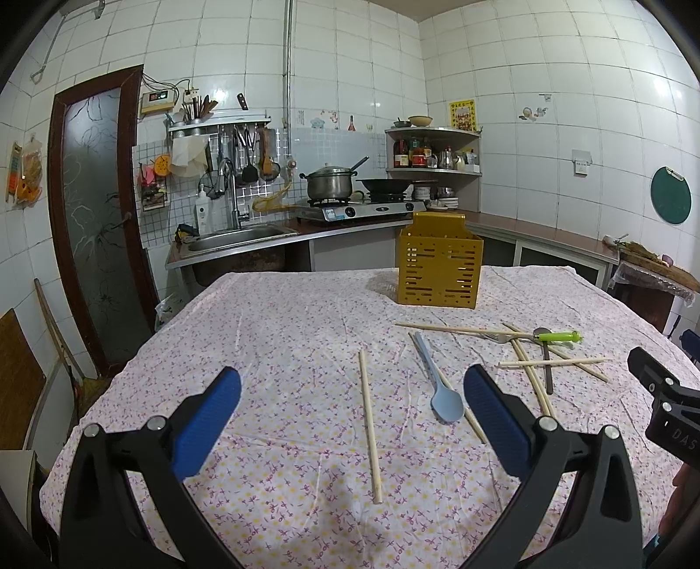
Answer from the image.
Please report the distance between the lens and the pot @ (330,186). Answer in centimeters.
Approx. 133.1 centimetres
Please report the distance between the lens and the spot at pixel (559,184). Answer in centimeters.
Approx. 130.9 centimetres
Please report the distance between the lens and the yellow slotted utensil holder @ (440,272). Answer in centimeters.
Approx. 46.8 centimetres
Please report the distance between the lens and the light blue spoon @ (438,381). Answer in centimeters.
Approx. 29.5 centimetres
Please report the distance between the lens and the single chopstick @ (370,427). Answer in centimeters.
Approx. 24.2 centimetres
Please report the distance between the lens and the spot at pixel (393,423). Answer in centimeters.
Approx. 24.9 centimetres
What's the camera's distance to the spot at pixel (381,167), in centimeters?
Approx. 194.5 centimetres
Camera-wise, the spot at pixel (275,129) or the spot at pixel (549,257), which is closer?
The spot at pixel (549,257)
